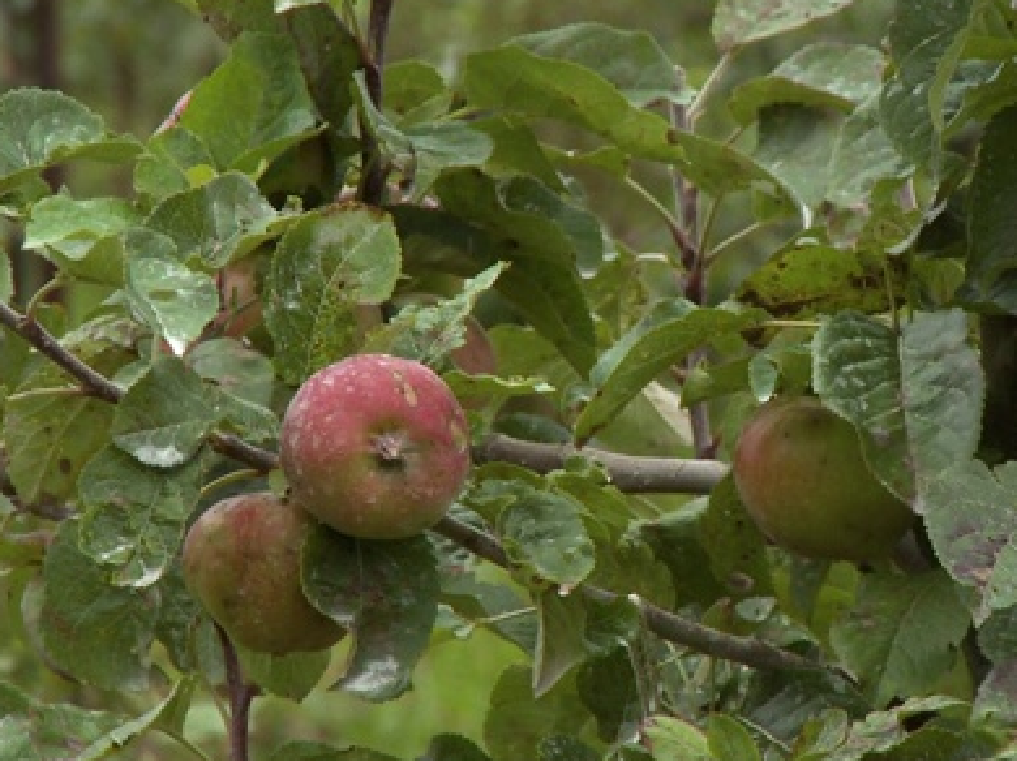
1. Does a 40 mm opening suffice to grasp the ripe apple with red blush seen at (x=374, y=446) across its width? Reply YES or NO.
NO.
